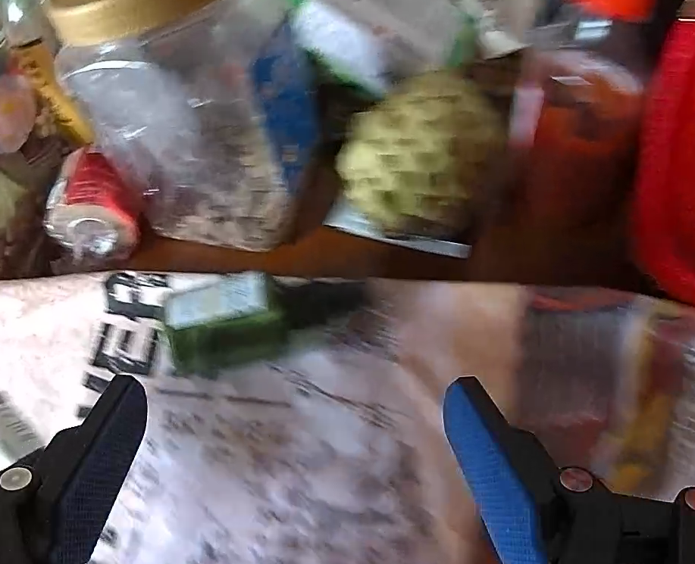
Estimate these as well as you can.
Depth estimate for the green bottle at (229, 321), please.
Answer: 195 millimetres
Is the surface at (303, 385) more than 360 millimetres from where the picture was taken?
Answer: Nope
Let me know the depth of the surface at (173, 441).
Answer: 199 millimetres
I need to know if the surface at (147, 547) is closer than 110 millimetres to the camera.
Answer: Nope
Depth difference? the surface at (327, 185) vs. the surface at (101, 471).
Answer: 179 millimetres
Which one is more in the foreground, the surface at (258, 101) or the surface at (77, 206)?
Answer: The surface at (258, 101)
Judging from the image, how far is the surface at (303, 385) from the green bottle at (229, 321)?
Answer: 45 millimetres
